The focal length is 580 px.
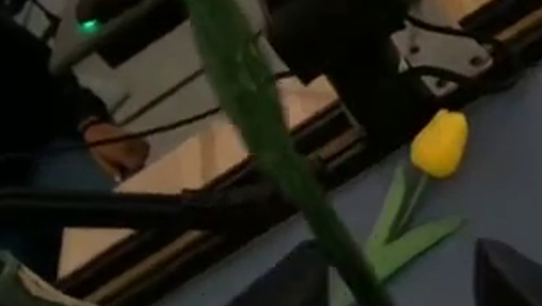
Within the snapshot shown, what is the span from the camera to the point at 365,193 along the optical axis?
0.422 metres

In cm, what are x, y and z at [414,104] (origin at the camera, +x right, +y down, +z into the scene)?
(10.6, -3.6, 41.6)

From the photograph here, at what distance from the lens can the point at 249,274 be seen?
0.438 meters

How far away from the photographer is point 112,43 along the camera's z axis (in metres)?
0.797

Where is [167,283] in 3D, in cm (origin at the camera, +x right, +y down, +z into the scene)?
(-8.1, 10.5, 47.6)

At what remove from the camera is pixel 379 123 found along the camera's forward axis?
1.385ft

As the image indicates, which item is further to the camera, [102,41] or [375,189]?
[102,41]

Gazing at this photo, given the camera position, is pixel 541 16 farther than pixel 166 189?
No

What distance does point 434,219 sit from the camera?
14.57 inches

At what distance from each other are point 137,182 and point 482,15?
14.73 inches

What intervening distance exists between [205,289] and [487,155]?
23.6cm

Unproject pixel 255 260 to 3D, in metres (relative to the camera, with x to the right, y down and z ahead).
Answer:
(-0.011, 0.082, 0.445)

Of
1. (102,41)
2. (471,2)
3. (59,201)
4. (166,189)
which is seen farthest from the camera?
(102,41)

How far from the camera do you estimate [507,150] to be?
373 millimetres

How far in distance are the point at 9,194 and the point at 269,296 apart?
369mm

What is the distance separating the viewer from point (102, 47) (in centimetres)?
79.7

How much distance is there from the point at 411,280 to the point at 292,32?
172mm

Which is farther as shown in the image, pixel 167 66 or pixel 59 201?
pixel 167 66

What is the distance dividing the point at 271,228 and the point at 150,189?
0.598 ft

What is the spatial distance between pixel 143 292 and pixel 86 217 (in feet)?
0.306

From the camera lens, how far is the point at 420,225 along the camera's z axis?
14.67 inches

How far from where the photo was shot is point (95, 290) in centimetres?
51.6

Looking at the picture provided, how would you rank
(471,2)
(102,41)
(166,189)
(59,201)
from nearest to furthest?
(59,201)
(471,2)
(166,189)
(102,41)
